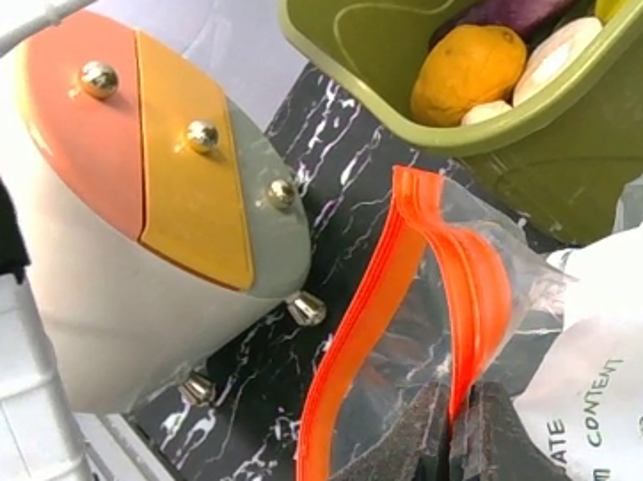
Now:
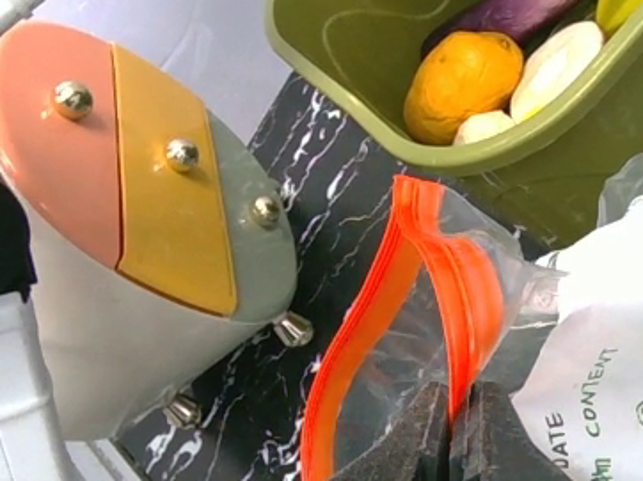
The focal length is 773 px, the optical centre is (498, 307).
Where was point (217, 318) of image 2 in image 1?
[234, 293]
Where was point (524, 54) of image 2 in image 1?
[528, 47]
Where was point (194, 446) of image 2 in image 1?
[208, 423]
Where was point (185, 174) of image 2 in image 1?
[205, 155]
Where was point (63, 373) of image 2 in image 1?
[77, 349]
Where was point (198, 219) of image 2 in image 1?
[216, 197]
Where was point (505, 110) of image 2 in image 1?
[507, 100]
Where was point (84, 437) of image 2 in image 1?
[98, 411]
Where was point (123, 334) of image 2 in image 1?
[143, 305]
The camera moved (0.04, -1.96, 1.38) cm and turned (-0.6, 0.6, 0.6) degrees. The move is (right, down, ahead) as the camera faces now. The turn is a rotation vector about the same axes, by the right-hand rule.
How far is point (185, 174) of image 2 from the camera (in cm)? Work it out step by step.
Same point in image 1: (205, 155)
Lens distortion: small
Corrected for the turn = (205, 155) rotated by (0.6, -0.6, -0.6) degrees = (193, 149)
Disparity in y = 149 - 174 = -25 px
Pixels from centre = 149 - 307 = -158 px
Depth = (focal length * move down - pixels from centre * move ahead) / disparity = (773 * (-1.96) - (-158) * 1.38) / (-25) = (-1515.08 - (-218.04)) / (-25) = -1297.04 / (-25) = 51.9 cm
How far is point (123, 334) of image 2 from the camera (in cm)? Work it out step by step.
Same point in image 1: (143, 305)
Lens distortion: small
Corrected for the turn = (143, 305) rotated by (0.6, -0.6, -0.6) degrees = (133, 301)
Disparity in y = 301 - 334 = -33 px
Pixels from centre = 301 - 307 = -6 px
Depth = (focal length * move down - pixels from centre * move ahead) / disparity = (773 * (-1.96) - (-6) * 1.38) / (-33) = (-1515.08 - (-8.28)) / (-33) = -1506.8 / (-33) = 45.7 cm
